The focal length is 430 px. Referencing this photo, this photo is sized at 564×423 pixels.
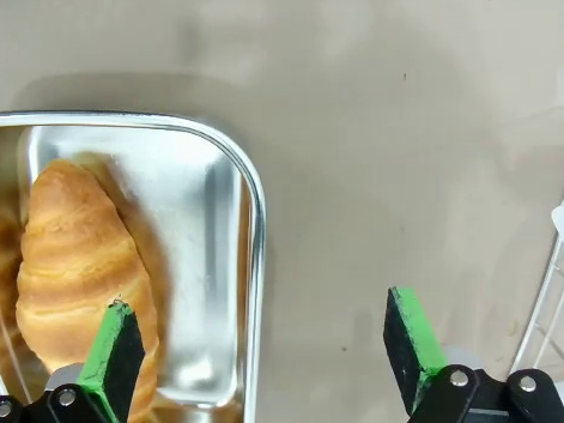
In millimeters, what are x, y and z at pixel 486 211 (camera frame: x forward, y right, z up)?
(193, 98, 0)

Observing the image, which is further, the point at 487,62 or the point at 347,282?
the point at 347,282

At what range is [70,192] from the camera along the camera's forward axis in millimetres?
165

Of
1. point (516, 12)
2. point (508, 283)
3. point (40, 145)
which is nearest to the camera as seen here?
point (516, 12)

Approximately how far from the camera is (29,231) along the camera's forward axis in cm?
16.6

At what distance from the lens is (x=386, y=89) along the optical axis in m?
0.173

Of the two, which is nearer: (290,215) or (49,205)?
(49,205)

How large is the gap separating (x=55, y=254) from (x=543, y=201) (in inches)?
8.91

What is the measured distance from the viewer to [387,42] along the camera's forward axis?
6.50 inches

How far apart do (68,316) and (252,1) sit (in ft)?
0.491

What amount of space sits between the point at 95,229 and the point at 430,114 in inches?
5.86

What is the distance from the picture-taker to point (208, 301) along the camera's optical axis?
213 mm

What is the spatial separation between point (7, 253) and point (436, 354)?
7.26 inches

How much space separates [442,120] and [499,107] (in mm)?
29

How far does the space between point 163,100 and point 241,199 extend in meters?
0.055

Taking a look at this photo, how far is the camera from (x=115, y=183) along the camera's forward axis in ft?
0.622

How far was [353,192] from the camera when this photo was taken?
0.624 ft

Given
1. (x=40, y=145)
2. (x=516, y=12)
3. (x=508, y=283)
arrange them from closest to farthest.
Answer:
(x=516, y=12)
(x=40, y=145)
(x=508, y=283)

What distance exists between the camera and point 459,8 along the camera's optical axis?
158mm

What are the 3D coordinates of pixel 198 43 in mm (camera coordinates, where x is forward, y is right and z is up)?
(166, -34, 68)

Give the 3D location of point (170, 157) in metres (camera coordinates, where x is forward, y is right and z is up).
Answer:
(0.185, -0.048, 0.024)

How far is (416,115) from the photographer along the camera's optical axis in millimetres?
176
